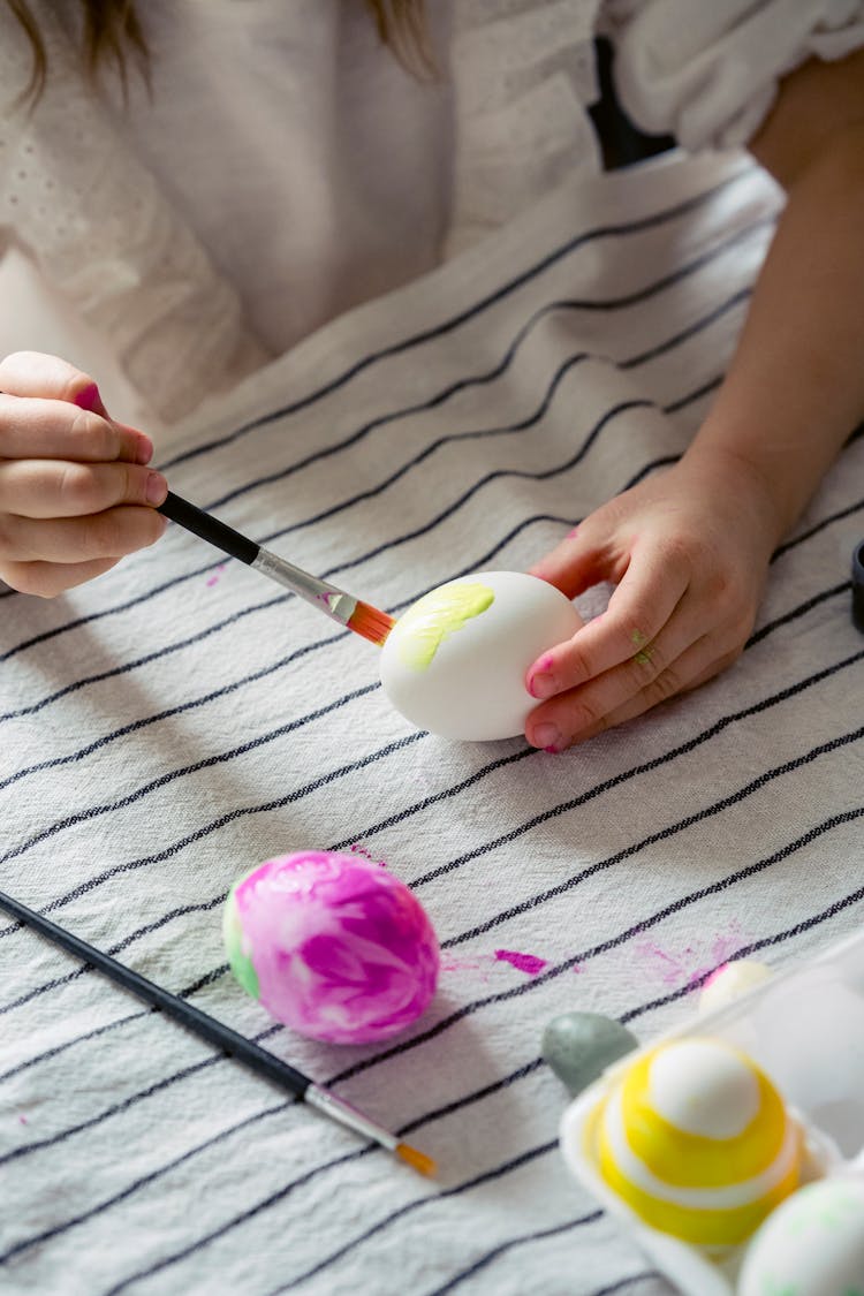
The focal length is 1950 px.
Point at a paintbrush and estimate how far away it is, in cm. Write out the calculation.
Pixel: (281, 571)
Endpoints: (165, 501), (387, 634)
Span in the image = sqrt((387 - 165)**2 + (634 - 501)**2) = 259 px
Real span ~ 7.7 cm
Depth = focal length * real span / span in the image = 1950 * 7.7 / 259 = 58.0 cm
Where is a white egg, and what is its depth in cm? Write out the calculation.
Pixel: (475, 652)
Endpoints: (396, 709), (558, 590)
Span in the image = sqrt((558 - 396)**2 + (709 - 590)**2) = 201 px
Real span ~ 5.6 cm
Depth = focal length * real span / span in the image = 1950 * 5.6 / 201 = 54.3 cm
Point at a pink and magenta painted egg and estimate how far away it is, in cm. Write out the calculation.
Pixel: (332, 946)
Endpoints: (230, 892), (430, 998)
Span in the image = sqrt((430 - 230)**2 + (998 - 892)**2) = 226 px
Real span ~ 5.6 cm
Depth = focal length * real span / span in the image = 1950 * 5.6 / 226 = 48.3 cm
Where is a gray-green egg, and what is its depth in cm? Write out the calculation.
Pixel: (584, 1046)
Endpoints: (545, 1059), (631, 1032)
Span in the image = sqrt((631 - 545)**2 + (1059 - 1032)**2) = 90 px
Real span ~ 2.2 cm
Depth = focal length * real span / span in the image = 1950 * 2.2 / 90 = 47.7 cm
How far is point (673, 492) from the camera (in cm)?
60.4
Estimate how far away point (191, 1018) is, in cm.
49.5
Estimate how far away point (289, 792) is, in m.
0.557
